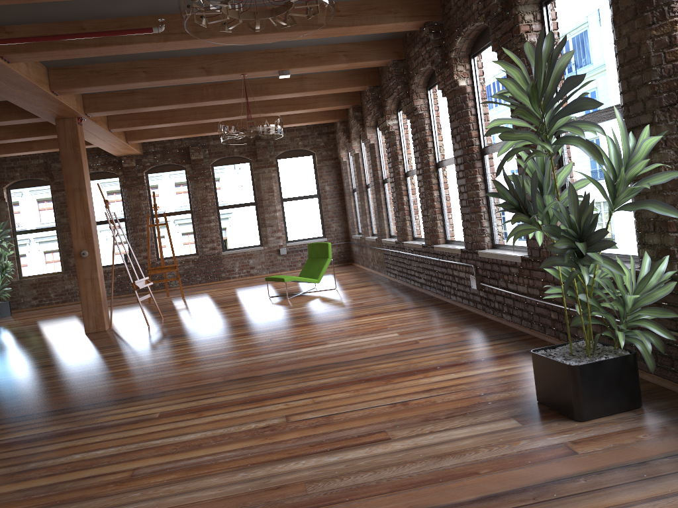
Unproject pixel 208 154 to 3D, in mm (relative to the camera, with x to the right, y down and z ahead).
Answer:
(-2954, -1647, 13319)

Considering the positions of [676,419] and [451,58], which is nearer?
[676,419]

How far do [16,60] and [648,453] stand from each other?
6.04 m

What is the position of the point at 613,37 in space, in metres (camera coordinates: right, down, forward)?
(1.70, -1.17, 3.63)

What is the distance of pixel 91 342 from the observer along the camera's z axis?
24.9 feet

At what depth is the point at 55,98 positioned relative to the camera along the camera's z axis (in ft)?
23.4

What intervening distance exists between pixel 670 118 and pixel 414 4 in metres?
3.47

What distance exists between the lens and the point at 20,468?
350cm

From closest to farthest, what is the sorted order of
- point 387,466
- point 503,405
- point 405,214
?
point 387,466 < point 503,405 < point 405,214

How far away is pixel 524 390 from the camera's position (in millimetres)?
3721

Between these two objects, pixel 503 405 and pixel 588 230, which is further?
pixel 503 405

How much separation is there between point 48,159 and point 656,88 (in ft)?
41.1

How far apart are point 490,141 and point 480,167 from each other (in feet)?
0.96

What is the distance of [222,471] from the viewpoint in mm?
3079

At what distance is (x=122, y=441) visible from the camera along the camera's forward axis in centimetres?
374

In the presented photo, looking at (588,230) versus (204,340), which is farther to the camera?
(204,340)

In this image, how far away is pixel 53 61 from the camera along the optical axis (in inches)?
263

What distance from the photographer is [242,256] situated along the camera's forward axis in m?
13.5

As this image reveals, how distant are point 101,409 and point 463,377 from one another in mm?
2746

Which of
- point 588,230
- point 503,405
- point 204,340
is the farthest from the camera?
point 204,340

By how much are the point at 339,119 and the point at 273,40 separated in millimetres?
8528

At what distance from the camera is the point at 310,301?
8740 mm

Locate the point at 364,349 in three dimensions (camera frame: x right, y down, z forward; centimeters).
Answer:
(23, 112, 534)
